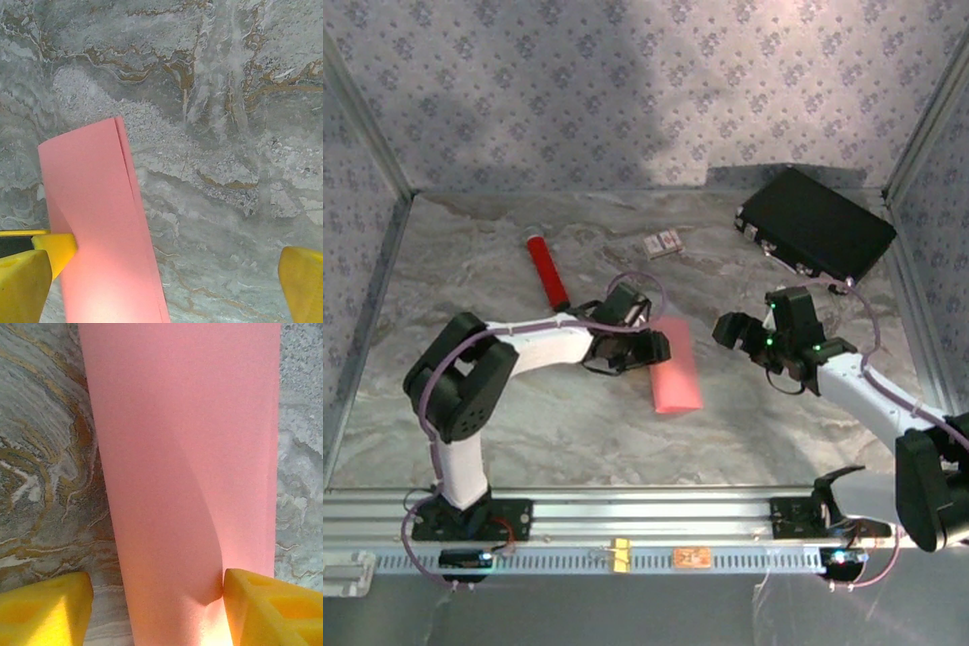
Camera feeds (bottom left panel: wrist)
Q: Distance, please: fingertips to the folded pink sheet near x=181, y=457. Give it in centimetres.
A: The folded pink sheet near x=181, y=457 is located 4.5 centimetres from the end effector's fingertips.
